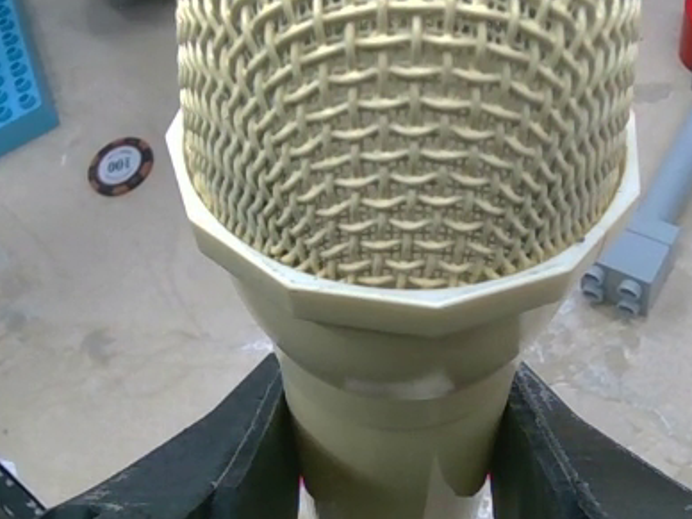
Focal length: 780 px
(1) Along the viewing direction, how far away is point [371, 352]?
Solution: 8.2 centimetres.
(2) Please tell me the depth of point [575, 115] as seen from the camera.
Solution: 7.1 centimetres.
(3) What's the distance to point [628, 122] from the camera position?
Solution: 8.3 centimetres.
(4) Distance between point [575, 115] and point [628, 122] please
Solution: 1.6 centimetres.
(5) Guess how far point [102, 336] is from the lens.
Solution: 40.2 centimetres.
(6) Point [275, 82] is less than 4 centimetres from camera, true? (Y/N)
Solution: N.
